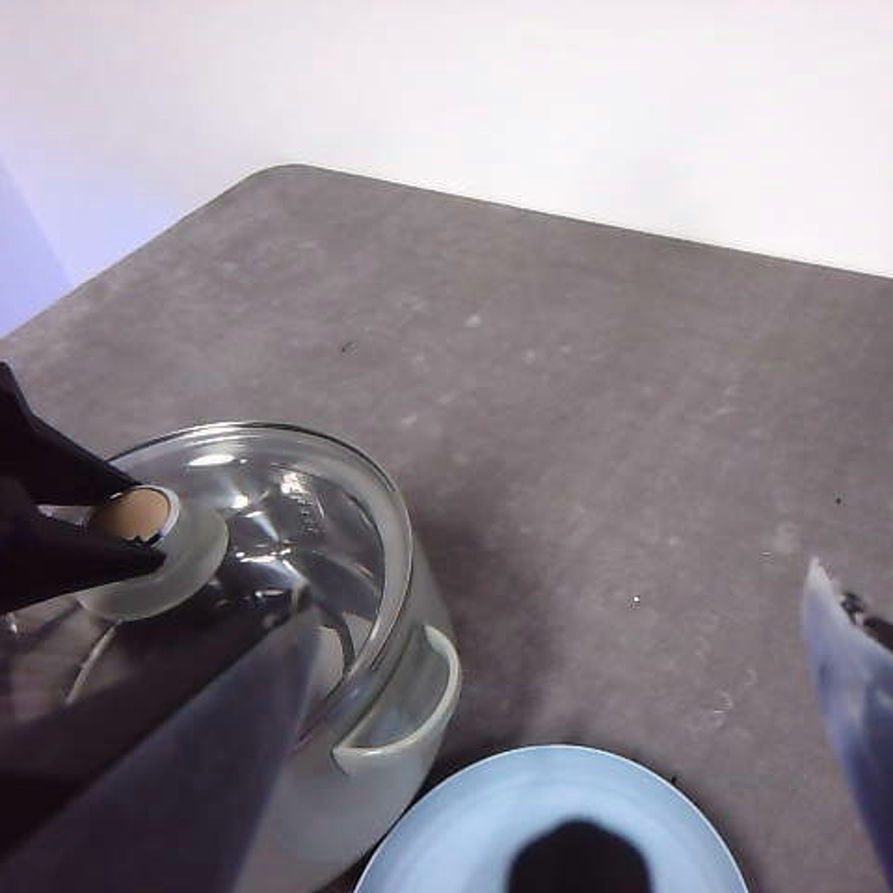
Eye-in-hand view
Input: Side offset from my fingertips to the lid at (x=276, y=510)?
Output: Close to 17.1 cm to the left.
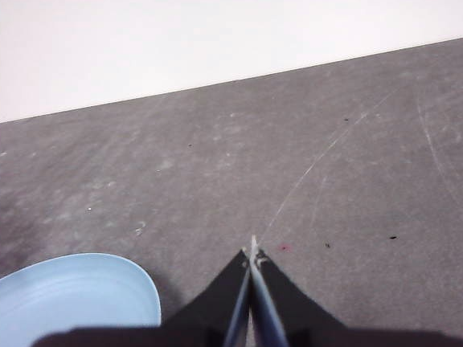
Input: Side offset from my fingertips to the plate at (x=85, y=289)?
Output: Close to 14.1 cm to the left.
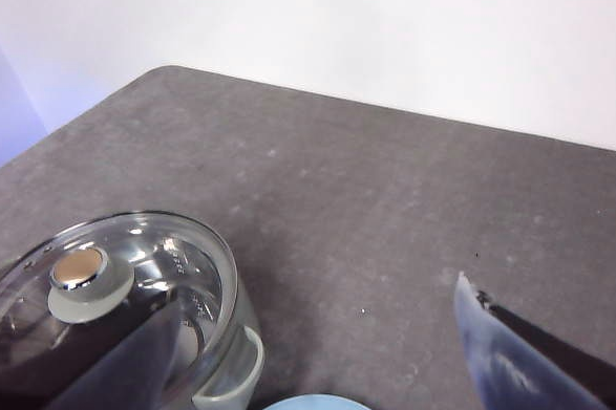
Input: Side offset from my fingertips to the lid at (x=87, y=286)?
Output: Close to 17.7 cm to the left.
